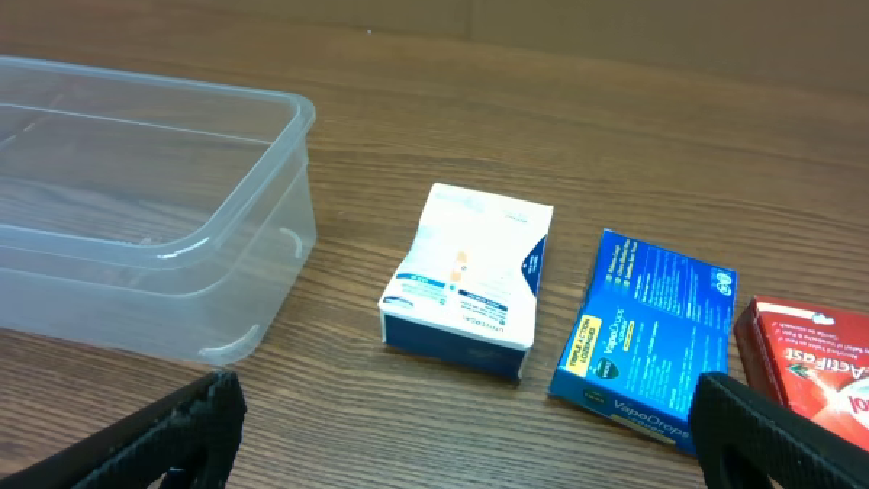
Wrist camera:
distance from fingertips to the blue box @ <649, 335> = 17.7 centimetres
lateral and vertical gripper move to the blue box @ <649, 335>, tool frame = right: 9.7 centimetres; down: 8.1 centimetres
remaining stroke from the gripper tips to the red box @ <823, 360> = 11.7 centimetres
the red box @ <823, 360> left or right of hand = right
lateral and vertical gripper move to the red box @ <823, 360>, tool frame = right: 18.4 centimetres; down: 8.9 centimetres
